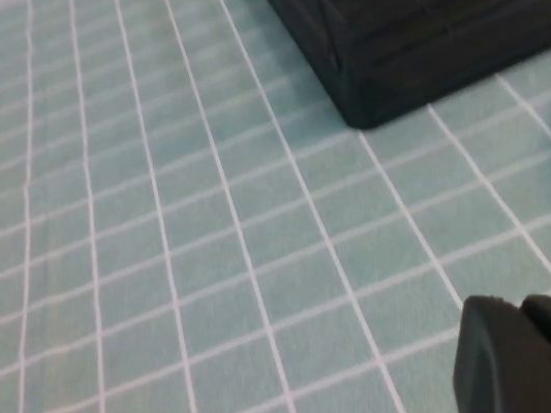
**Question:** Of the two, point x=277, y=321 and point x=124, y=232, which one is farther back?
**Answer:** point x=124, y=232

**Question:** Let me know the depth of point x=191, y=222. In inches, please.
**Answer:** 17.3

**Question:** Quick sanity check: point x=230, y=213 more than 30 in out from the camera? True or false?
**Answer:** False

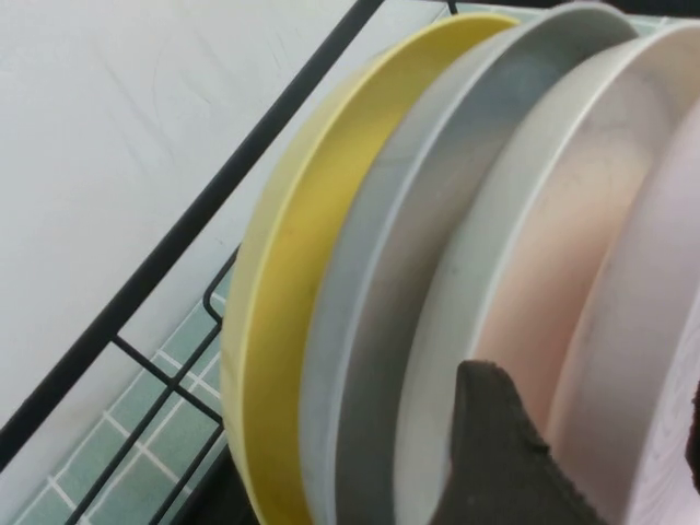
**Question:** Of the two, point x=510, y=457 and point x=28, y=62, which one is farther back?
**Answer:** point x=28, y=62

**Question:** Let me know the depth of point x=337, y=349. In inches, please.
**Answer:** 5.7

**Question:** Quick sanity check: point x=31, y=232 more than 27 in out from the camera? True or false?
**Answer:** False

